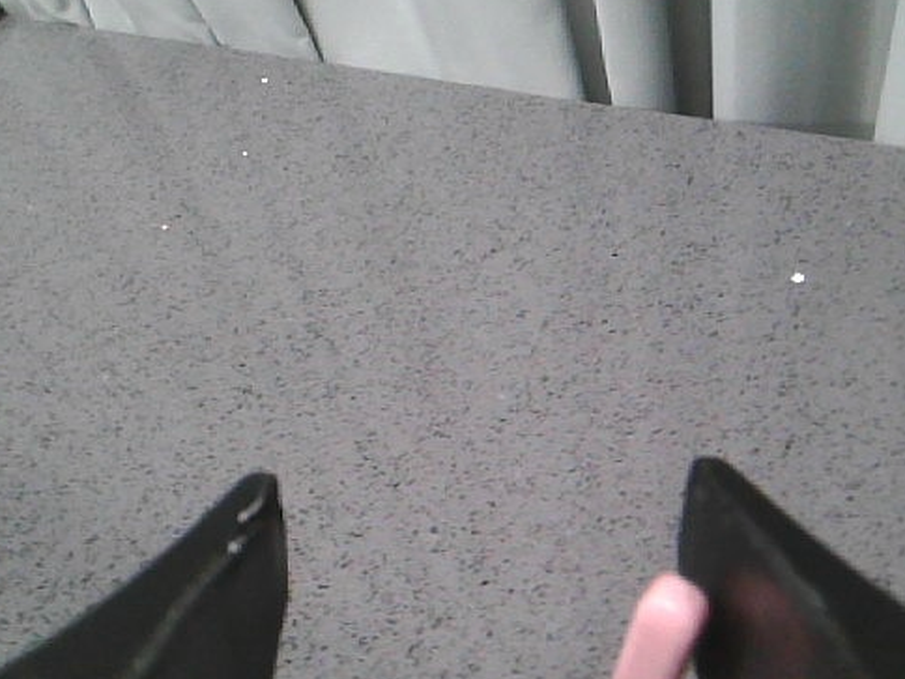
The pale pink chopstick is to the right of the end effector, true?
Yes
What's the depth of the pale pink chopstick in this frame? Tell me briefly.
The depth of the pale pink chopstick is 10.1 cm.
